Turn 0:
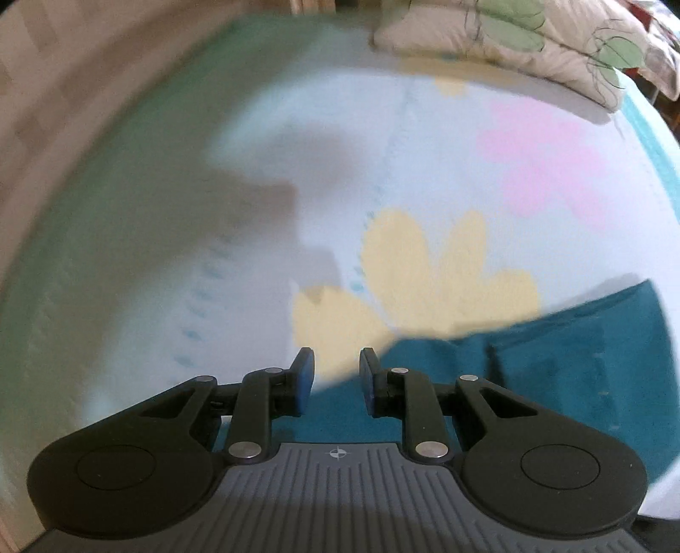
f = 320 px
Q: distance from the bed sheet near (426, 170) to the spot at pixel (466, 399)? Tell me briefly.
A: ~32.7 cm
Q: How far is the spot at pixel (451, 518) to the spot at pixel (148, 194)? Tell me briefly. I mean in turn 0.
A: That's roughly 48.7 cm.
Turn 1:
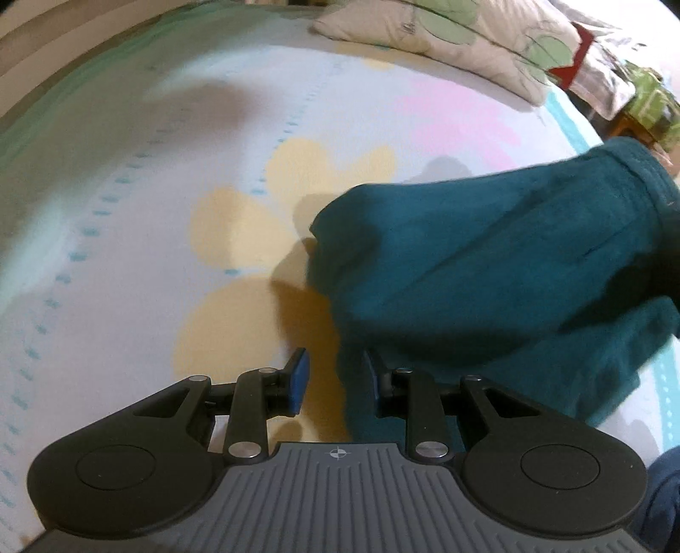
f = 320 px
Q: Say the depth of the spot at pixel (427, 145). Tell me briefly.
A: About 35.5 cm.
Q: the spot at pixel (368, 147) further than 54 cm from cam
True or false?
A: false
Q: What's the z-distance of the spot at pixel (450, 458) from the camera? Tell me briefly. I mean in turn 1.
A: About 5.7 cm.
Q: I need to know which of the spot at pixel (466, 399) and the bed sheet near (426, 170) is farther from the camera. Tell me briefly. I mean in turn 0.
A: the bed sheet near (426, 170)
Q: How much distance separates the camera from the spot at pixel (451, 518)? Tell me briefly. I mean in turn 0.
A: Somewhere near 3.8 cm.
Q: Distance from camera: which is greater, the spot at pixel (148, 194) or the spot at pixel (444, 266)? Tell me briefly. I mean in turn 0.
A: the spot at pixel (148, 194)
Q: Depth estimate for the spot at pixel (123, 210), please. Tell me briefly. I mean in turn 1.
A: Roughly 24.2 cm from the viewpoint.
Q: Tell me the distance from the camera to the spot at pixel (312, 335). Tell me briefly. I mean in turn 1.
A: Close to 21.5 cm.
